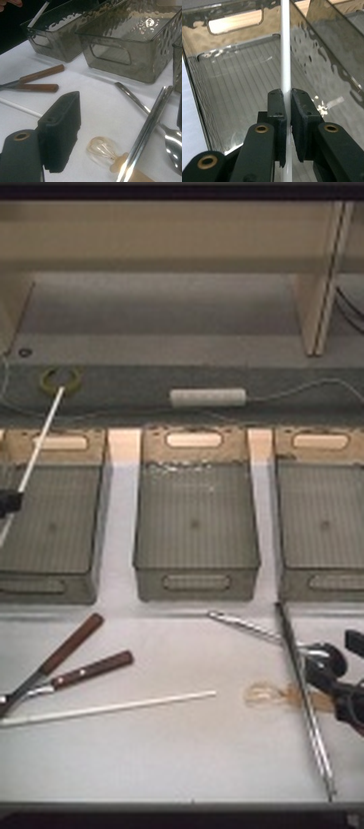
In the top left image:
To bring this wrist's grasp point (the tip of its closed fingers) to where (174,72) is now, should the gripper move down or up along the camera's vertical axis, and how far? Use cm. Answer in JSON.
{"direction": "up", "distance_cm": 3.2}

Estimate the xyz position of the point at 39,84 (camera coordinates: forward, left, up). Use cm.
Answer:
(33.6, 9.7, 1.2)

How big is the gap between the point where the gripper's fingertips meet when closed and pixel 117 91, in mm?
161

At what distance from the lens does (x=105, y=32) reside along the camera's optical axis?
359mm

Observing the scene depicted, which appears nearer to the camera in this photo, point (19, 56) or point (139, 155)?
point (139, 155)

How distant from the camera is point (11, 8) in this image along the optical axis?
0.586 metres

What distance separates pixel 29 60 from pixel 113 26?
236 mm

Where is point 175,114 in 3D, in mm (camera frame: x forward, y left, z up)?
(203, -111, -31)

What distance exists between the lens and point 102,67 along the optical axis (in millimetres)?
313

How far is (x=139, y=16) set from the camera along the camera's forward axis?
0.433 metres

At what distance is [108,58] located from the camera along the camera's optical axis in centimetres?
29.4

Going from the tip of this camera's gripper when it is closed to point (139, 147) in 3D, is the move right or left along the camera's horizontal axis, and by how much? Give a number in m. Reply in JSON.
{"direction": "right", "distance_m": 0.027}

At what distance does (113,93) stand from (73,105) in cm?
18.8

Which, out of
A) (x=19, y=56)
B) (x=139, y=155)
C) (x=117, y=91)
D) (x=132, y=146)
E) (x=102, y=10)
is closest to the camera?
(x=139, y=155)

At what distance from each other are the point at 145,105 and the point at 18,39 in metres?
0.564

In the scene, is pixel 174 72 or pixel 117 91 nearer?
pixel 174 72

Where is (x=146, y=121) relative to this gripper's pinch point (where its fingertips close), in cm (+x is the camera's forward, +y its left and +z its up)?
(8.1, -4.1, -3.0)

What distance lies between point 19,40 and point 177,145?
0.631 metres

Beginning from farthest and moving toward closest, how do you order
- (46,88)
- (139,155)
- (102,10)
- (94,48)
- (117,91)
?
1. (102,10)
2. (46,88)
3. (94,48)
4. (117,91)
5. (139,155)

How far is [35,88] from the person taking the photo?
1.095ft

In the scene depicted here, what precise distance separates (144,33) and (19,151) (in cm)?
39.4

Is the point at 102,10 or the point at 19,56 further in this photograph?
the point at 19,56

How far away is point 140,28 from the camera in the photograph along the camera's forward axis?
0.412m

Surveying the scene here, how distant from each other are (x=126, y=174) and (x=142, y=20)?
1.349ft

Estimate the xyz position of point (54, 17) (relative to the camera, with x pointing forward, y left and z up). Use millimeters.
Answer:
(486, 102, 210)

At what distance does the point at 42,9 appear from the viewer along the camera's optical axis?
440 millimetres

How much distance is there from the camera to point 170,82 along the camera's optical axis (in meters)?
0.248
